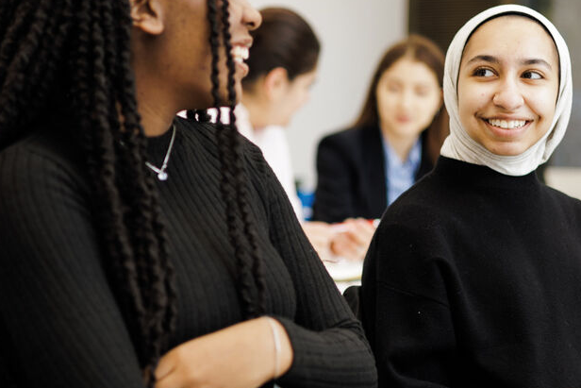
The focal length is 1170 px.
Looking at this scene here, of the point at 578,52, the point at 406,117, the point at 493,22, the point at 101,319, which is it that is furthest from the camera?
the point at 578,52

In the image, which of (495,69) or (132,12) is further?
(495,69)

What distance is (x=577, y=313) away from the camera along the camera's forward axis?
1.79 meters

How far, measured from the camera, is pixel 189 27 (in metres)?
1.39

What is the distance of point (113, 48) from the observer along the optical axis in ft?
4.38

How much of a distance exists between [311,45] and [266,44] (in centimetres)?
17

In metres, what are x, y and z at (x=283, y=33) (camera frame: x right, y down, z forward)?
(-0.02, -0.49, 3.54)

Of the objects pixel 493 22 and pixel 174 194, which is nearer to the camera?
pixel 174 194

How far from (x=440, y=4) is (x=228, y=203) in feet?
21.2

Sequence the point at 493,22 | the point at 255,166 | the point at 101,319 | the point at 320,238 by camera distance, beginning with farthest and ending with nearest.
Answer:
the point at 320,238
the point at 493,22
the point at 255,166
the point at 101,319

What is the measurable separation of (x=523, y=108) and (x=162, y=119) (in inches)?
25.3

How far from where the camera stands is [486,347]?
5.64ft

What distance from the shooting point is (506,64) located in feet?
6.04

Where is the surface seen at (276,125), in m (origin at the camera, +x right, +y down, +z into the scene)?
(-0.04, -0.21, 3.64)

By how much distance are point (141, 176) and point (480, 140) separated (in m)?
0.68

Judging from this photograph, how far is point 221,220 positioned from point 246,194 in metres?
0.06

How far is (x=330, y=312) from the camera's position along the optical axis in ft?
4.99

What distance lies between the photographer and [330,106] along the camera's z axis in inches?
289

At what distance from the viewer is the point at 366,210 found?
3915 mm

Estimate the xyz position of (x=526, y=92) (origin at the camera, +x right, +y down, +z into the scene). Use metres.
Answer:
(0.37, -0.16, 1.83)

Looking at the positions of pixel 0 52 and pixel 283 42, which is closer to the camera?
pixel 0 52

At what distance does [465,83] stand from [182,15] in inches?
25.1

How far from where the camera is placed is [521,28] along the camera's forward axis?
6.05 feet
